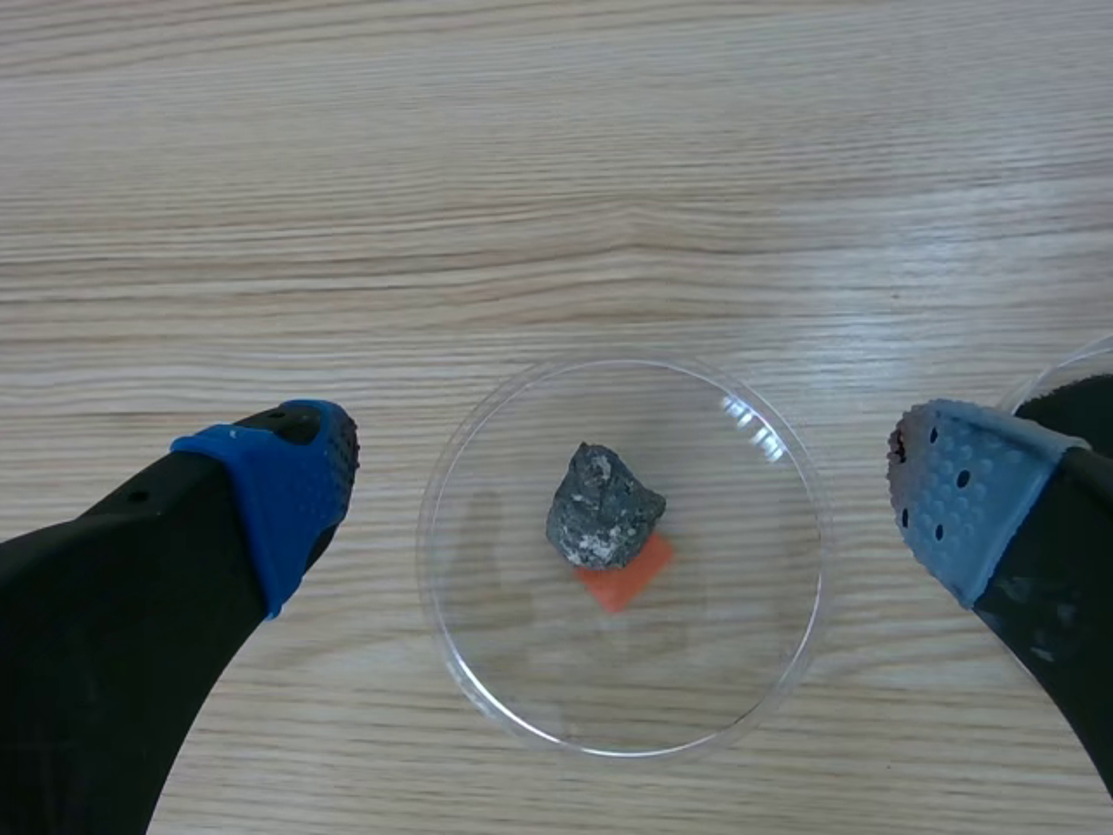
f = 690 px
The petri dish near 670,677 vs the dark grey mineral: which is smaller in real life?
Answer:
dark grey mineral
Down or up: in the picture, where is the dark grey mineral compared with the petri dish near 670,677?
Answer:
up
